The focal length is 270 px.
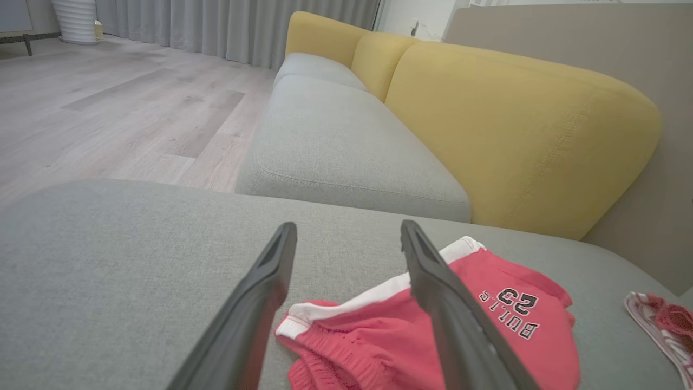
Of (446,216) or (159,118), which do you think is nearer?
(446,216)

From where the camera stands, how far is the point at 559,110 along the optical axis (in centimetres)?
53.9

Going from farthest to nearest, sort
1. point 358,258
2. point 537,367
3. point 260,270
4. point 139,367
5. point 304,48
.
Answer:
point 304,48 > point 358,258 > point 537,367 > point 139,367 > point 260,270

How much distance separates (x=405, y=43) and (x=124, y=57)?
7.994 ft

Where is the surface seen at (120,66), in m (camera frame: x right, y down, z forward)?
(-1.760, -1.092, 1.972)

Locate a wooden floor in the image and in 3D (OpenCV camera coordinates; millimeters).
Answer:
(109, 109), at (-1235, -510, 1323)

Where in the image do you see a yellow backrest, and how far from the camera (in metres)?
[514,136], 0.622 metres

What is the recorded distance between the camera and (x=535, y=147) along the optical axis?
572 millimetres

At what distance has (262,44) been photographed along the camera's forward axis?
3.176 meters

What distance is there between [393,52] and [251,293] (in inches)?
68.05

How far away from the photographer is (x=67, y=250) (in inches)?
9.38

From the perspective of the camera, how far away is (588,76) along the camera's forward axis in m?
0.531

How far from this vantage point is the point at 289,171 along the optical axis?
0.544 meters

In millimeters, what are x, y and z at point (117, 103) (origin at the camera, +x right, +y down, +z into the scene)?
(-1261, -573, 1406)

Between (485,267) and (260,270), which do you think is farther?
(485,267)

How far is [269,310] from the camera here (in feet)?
0.249

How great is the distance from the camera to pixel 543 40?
930 millimetres

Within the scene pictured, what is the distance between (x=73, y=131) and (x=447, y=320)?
1599 millimetres

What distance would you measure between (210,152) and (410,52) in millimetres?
1079
